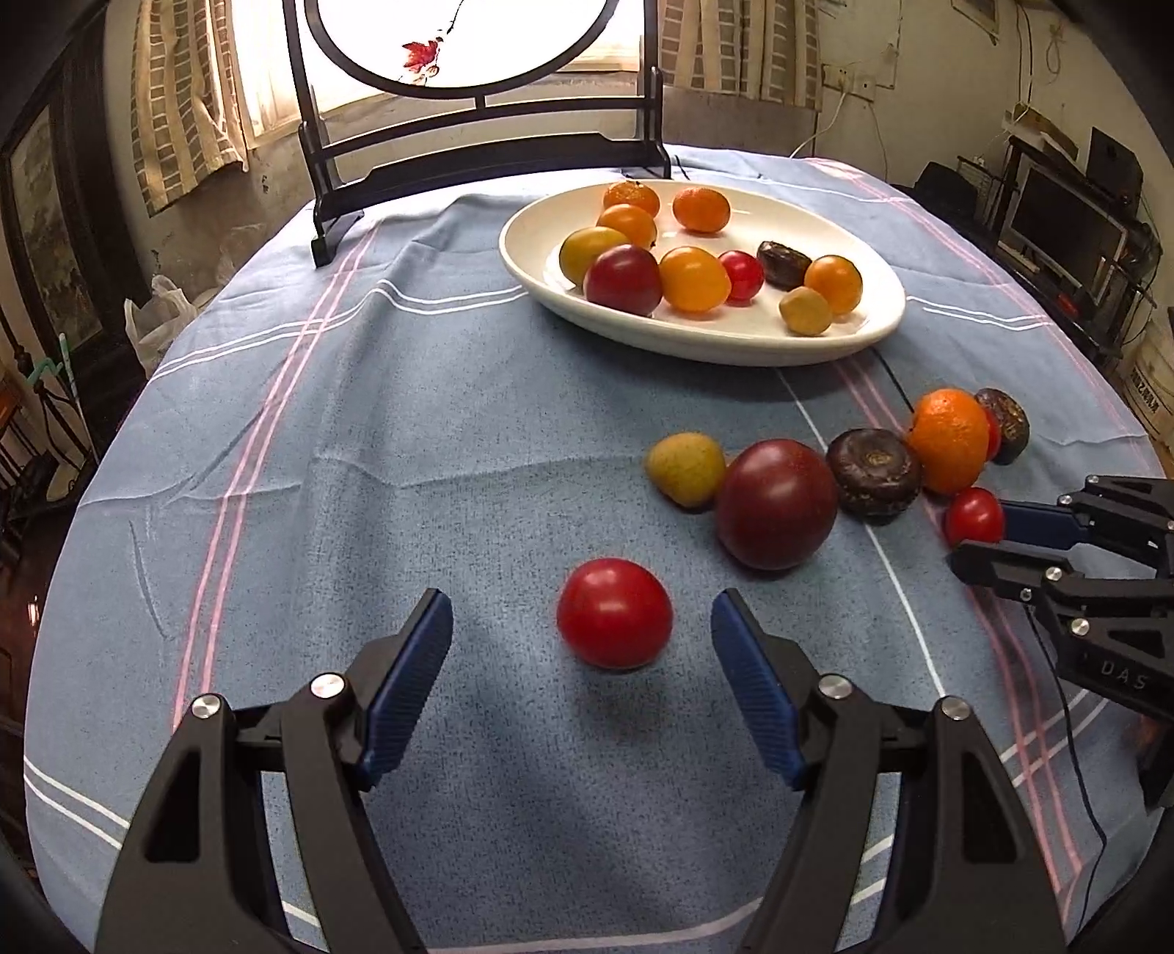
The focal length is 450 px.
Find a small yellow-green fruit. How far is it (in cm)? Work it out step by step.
Position in the image: (687, 465)
Endpoints: (662, 493), (714, 441)
Size in the image = sqrt((714 - 662)**2 + (493 - 441)**2) = 74 px
Physical size ~ 2.5 cm
Distance = focal length * physical size / size in the image = 450 * 2.5 / 74 = 15.2 cm
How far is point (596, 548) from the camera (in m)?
0.149
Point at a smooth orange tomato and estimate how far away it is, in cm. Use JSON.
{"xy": [695, 279], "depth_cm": 20.4}
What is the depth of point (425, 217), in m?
0.362
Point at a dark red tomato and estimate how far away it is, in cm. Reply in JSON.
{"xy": [743, 269], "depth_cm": 21.7}
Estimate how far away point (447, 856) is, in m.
0.087
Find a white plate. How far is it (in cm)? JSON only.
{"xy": [743, 343], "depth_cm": 16.4}
